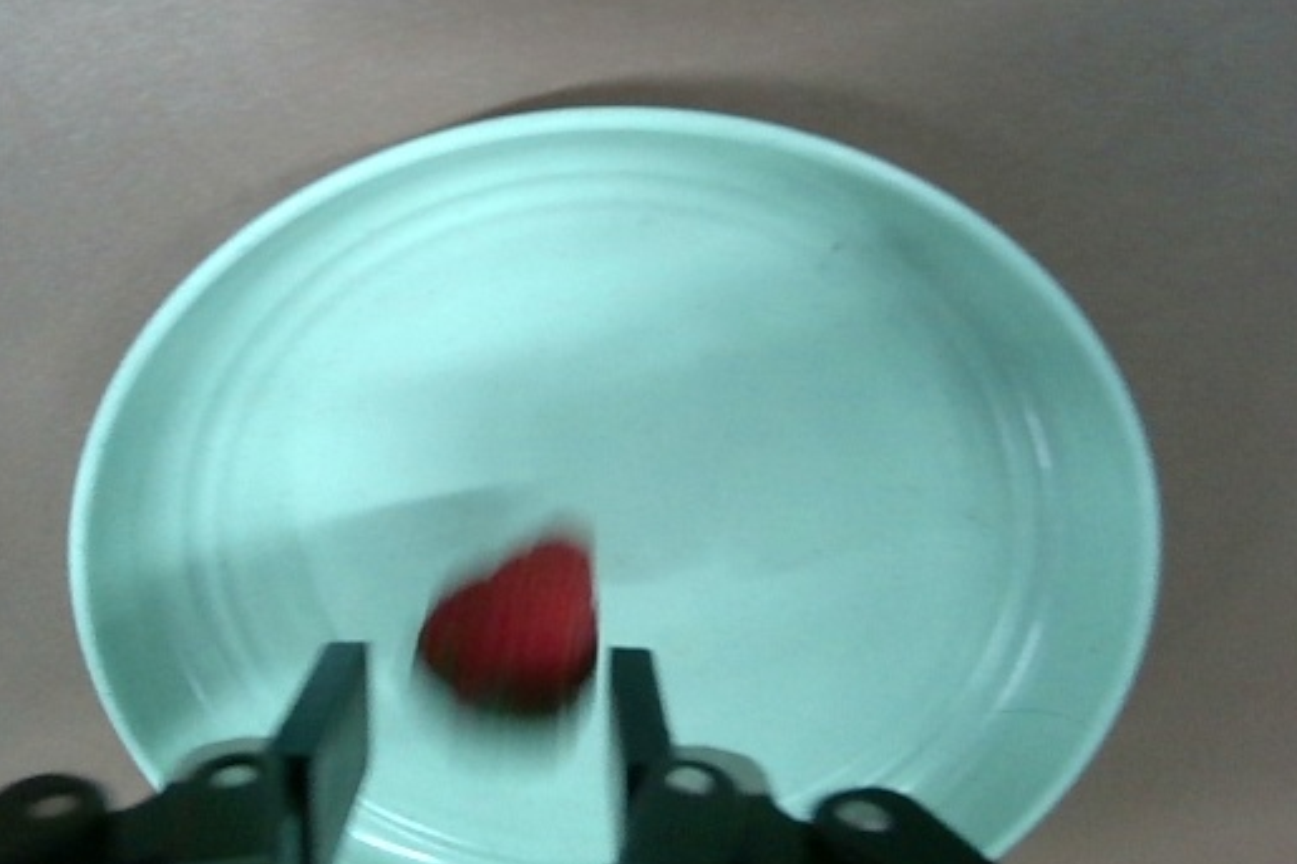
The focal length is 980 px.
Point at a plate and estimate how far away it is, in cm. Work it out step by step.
Pixel: (837, 434)
Edge pixels: (83, 647), (1128, 392)
Size in the image = sqrt((1128 - 83)**2 + (647 - 392)**2) = 1076 px
True size ~ 19.1 cm
Distance = focal length * true size / size in the image = 980 * 19.1 / 1076 = 17.4 cm
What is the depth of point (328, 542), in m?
0.202
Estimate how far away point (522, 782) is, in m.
0.226
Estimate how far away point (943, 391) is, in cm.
18.0
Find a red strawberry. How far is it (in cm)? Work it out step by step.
Pixel: (507, 636)
Edge pixels: (424, 624), (595, 624)
Size in the image = 595 - 424 = 171 px
True size ~ 3.0 cm
Distance = focal length * true size / size in the image = 980 * 3.0 / 171 = 17.2 cm
